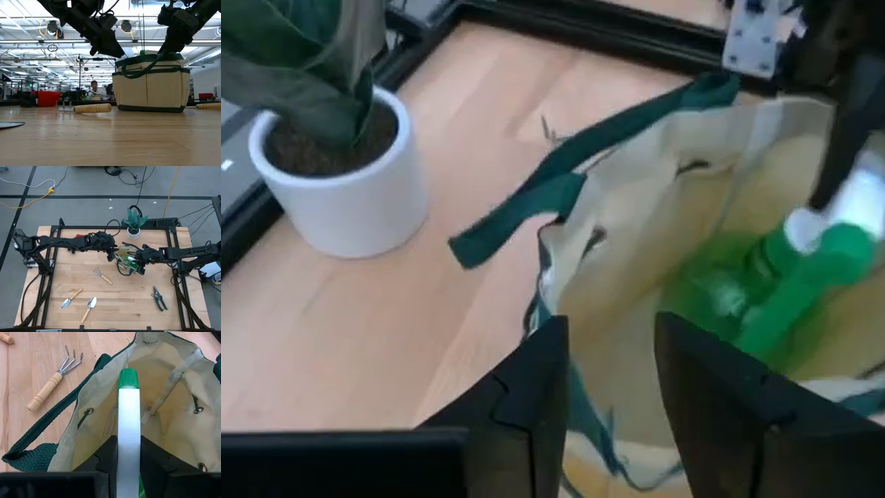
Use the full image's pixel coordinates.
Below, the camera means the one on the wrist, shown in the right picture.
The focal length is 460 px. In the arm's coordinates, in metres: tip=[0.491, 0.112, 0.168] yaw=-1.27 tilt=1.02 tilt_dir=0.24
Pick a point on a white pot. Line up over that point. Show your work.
White pot: pixel (345, 167)
Where the gripper would land: (558, 479)
Offset right in the image ≈ -0.133 m
Offset up in the image ≈ 0.150 m
Image right, in the arm's axes = (cos(yaw), sin(yaw)) = (cos(-1.27), sin(-1.27)) = (0.296, -0.955)
Image up, in the arm's axes = (-sin(yaw), cos(yaw)) = (0.955, 0.296)
Move = offset right × image right + offset up × image up = -0.133 × (0.296, -0.955) + 0.150 × (0.955, 0.296) = (0.104, 0.171) m
Goal = tip + move = (0.491, 0.112) + (0.104, 0.171) = (0.595, 0.283) m
Length of the move = √(0.104² + 0.171²) = 0.200 m
Already lined up (within 0.02 m)? 0.200 ≥ 0.02, so no
